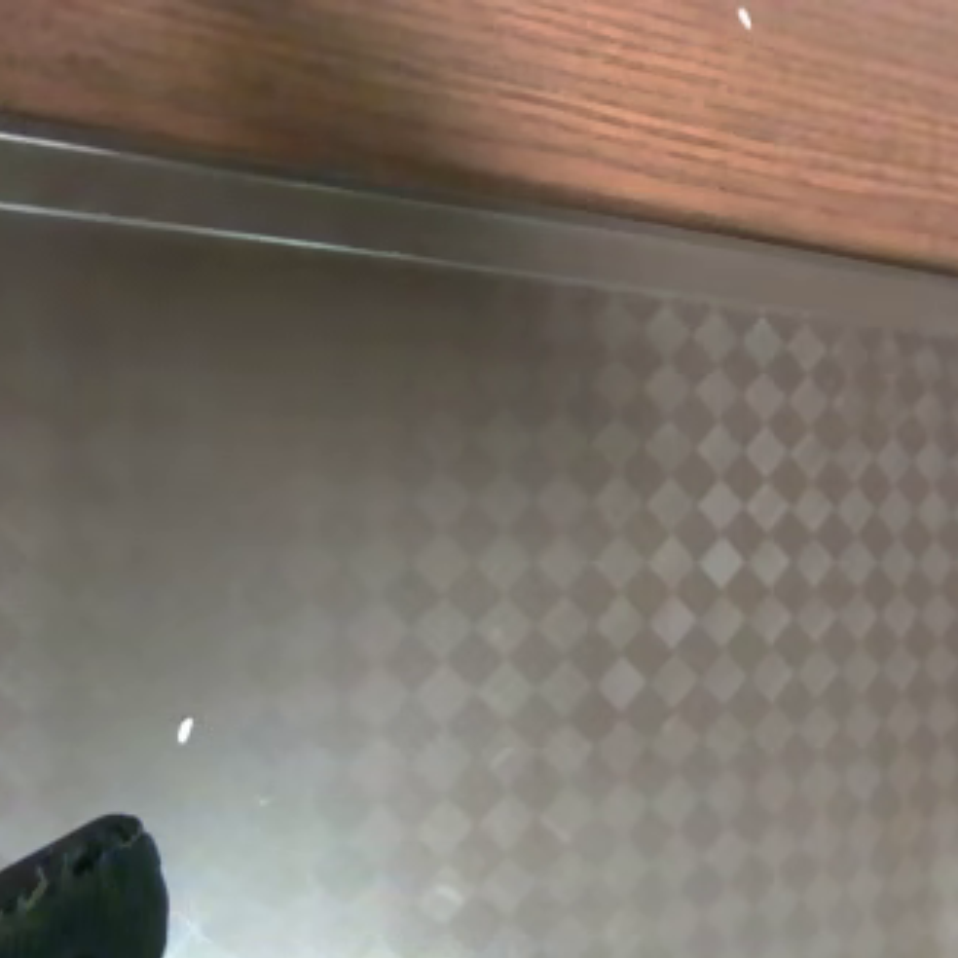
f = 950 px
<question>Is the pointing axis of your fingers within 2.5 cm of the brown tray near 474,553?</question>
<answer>no</answer>
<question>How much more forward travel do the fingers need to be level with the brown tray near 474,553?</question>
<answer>16.3 cm</answer>
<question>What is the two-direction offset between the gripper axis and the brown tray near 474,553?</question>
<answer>left: 3.3 cm, then down: 5.0 cm</answer>
